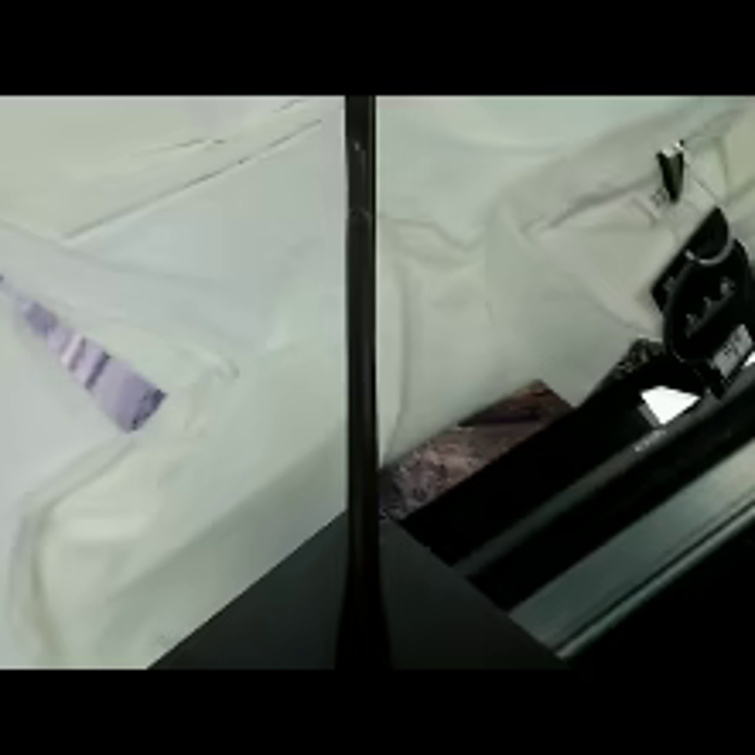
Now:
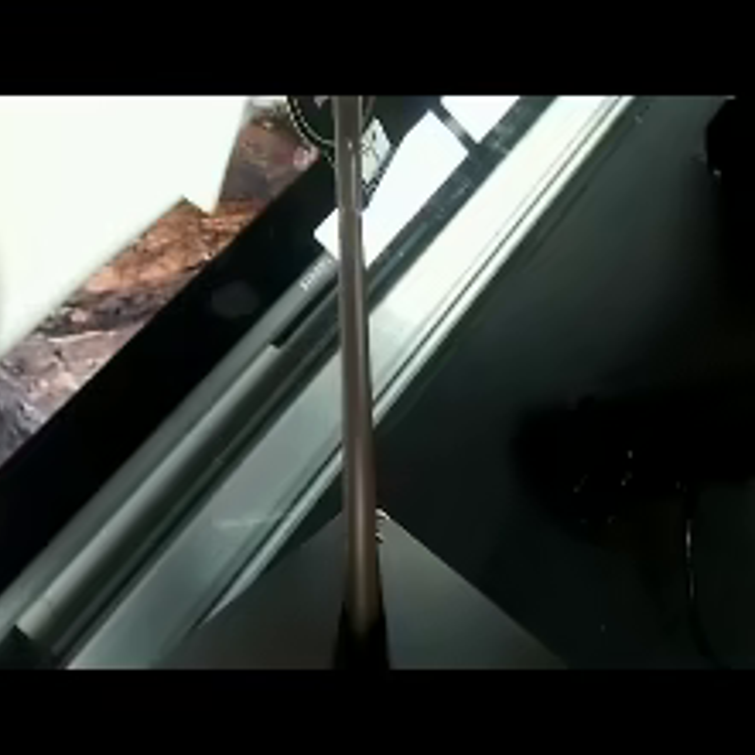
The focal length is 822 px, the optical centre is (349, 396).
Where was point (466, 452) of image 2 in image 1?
out of view
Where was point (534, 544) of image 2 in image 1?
out of view
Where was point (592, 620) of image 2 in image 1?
out of view
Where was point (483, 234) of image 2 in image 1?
out of view
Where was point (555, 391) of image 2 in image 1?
out of view
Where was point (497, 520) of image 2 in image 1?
out of view
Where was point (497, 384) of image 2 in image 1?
out of view
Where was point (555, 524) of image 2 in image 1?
out of view
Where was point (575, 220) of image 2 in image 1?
out of view
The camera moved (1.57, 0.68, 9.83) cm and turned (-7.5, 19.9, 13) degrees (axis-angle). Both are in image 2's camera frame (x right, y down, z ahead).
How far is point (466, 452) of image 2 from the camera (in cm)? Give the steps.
Match in image 1: out of view, so can't triangulate
Estimated depth ≈ 41.3 cm
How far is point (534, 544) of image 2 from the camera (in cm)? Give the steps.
Match in image 1: out of view, so can't triangulate
Estimated depth ≈ 41.9 cm
